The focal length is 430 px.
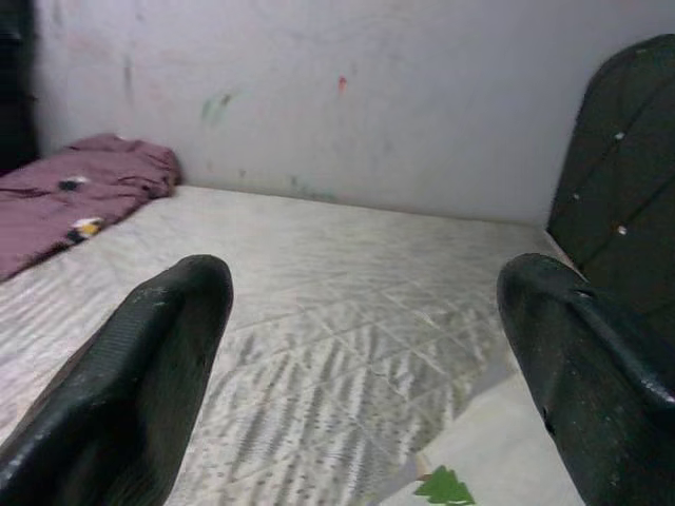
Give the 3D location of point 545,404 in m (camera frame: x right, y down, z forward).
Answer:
(0.039, 0.029, 0.082)

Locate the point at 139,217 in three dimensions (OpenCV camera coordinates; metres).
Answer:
(-0.569, -0.095, 1.216)

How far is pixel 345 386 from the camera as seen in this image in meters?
0.672

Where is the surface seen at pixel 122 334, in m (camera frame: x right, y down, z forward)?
(-0.033, 0.013, 0.065)

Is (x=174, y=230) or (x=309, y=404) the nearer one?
(x=309, y=404)

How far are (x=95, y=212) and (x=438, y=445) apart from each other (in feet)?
3.584

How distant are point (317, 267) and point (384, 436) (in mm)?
492

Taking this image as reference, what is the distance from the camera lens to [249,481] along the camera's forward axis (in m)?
0.516

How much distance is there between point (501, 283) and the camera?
0.335ft

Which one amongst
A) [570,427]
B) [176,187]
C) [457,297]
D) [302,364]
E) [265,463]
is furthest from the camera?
[176,187]

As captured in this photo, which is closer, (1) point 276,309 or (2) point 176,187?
(1) point 276,309

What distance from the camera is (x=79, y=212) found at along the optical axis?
1.149m

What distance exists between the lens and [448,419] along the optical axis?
62.9 centimetres

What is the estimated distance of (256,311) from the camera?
0.837 meters

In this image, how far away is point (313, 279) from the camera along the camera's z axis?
96.4 cm

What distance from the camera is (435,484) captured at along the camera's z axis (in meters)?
0.378

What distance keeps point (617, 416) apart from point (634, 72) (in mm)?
1176

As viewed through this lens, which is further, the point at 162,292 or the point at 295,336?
the point at 295,336

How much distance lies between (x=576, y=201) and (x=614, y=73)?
0.321m

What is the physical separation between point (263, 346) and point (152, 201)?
802mm

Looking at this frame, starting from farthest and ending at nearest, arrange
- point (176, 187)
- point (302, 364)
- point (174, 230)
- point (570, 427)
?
point (176, 187), point (174, 230), point (302, 364), point (570, 427)

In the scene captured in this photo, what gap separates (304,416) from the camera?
0.611m

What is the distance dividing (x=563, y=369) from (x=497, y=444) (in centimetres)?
38.8
